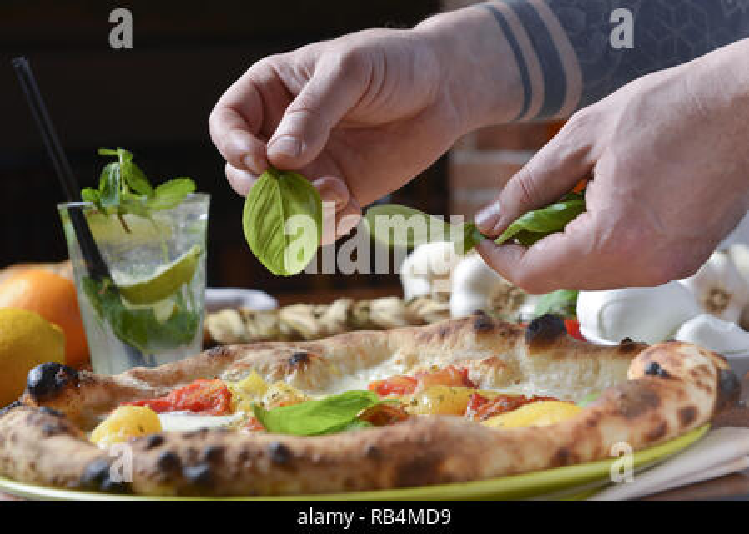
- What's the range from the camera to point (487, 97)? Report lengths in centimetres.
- ~94.3 cm
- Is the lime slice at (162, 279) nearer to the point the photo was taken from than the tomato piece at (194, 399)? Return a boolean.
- false
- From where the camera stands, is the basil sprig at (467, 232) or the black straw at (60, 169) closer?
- the basil sprig
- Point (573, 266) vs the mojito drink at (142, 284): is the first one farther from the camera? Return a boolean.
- false
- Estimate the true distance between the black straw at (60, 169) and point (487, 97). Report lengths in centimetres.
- ~26.8 cm
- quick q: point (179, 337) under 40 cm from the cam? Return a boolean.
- false
